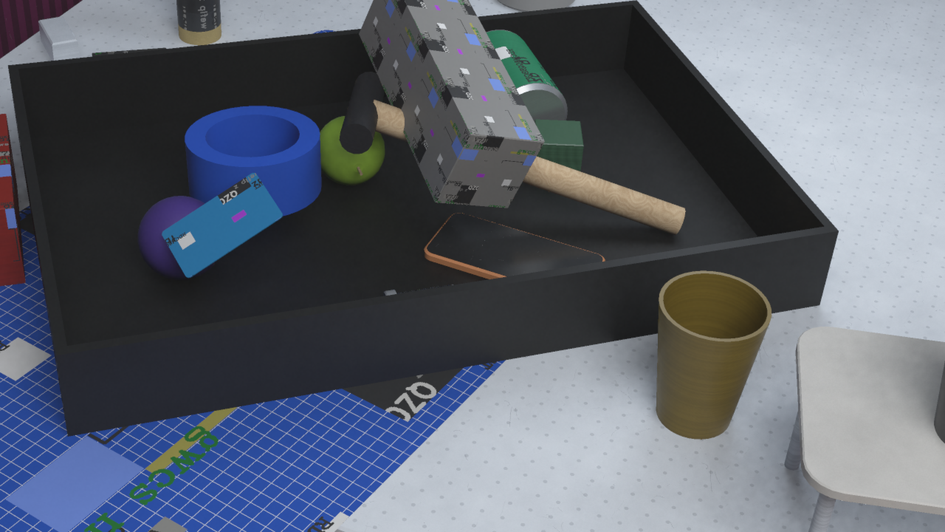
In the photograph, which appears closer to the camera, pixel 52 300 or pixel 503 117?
pixel 52 300

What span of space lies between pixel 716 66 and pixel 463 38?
391 millimetres

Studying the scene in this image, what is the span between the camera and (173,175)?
51.09 inches

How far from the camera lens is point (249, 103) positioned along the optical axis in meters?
1.382

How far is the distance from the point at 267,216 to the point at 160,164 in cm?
23.6

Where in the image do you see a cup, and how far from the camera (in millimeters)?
(703, 363), 1019 millimeters

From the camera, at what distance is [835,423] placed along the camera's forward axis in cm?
92.2

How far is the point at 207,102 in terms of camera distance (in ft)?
4.483

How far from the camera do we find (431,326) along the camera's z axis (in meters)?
1.086

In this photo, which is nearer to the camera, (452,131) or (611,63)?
(452,131)

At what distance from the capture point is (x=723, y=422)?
1069 millimetres

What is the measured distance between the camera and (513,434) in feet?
3.499

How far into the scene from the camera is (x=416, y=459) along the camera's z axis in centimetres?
104.0

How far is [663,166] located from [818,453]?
1.646 feet

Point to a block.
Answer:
(58, 39)

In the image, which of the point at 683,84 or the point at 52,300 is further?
the point at 683,84

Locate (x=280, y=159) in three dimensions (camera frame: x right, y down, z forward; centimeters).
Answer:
(-15.2, -8.4, 116.7)

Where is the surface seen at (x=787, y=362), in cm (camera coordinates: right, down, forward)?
(24.5, 7.5, 114.9)

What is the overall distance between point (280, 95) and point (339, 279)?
10.56 inches
